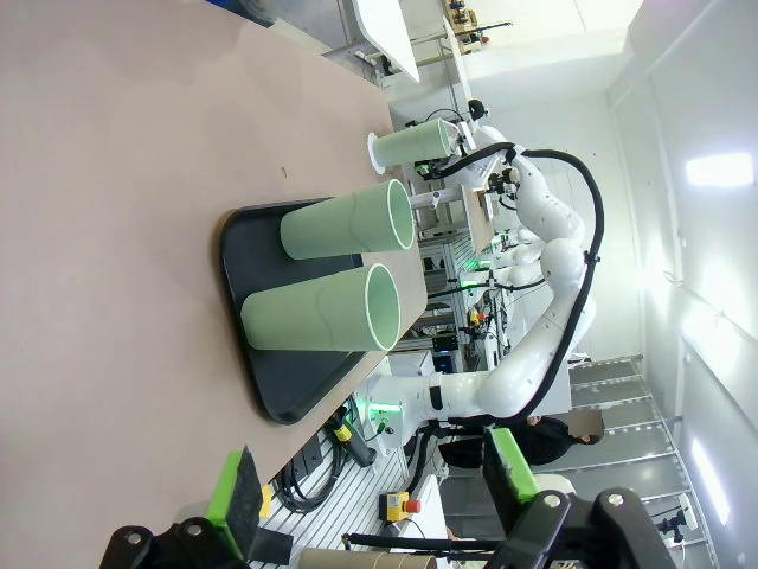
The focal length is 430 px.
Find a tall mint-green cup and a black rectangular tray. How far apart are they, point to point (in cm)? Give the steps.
Tall mint-green cup: at (346, 311), depth: about 39.3 cm
Black rectangular tray: at (290, 382), depth: about 53.1 cm
Offset across the image: about 12.5 cm
Depth offset = 53.1 - 39.3 = 13.8 cm
Distance = sqrt(offset across the image^2 + depth offset^2) = sqrt(12.5^2 + 13.8^2) = 18.6 cm
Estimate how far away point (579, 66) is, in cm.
351.4
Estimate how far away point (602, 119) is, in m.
3.99
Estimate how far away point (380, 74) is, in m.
3.35
